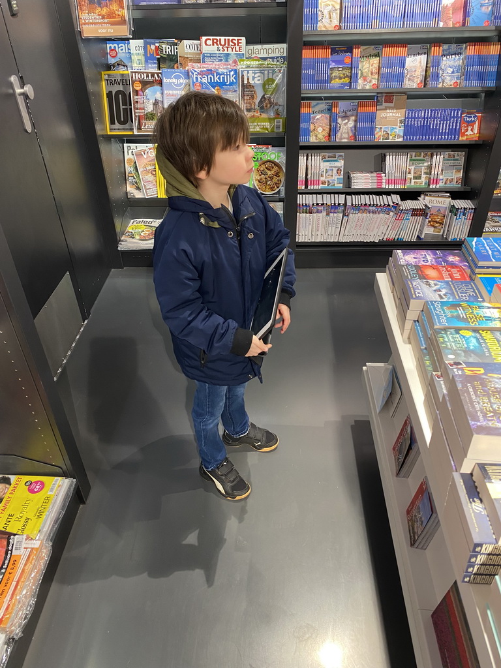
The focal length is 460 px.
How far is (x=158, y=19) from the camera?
2.89m

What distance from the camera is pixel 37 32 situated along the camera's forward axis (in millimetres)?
2322

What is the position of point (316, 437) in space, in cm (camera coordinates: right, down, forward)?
(31, 48, 214)

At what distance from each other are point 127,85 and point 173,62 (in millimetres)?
334

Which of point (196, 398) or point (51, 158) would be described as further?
point (51, 158)

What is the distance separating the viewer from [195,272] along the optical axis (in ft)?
4.23

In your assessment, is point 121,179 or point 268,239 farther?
point 121,179

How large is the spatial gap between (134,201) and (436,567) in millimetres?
3131

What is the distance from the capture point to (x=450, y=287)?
59.5 inches

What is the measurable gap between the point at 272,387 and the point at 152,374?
67cm

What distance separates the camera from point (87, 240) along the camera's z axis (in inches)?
117

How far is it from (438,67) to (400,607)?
293 centimetres

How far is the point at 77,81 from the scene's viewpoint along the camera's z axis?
273 cm

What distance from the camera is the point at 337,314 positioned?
9.75 feet

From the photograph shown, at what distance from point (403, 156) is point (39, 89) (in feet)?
7.43

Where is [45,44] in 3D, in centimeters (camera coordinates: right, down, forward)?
(-108, -153, 241)

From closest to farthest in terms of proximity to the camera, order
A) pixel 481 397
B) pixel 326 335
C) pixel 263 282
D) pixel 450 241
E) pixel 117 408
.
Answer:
pixel 481 397
pixel 263 282
pixel 117 408
pixel 326 335
pixel 450 241

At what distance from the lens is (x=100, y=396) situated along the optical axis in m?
2.41

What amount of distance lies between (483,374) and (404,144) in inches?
97.9

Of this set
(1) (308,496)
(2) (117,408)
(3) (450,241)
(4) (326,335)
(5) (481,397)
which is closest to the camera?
(5) (481,397)

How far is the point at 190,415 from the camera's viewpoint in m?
2.29

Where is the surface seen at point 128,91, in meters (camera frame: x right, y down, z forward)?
(-0.79, -1.58, 2.98)

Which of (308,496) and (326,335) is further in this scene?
(326,335)
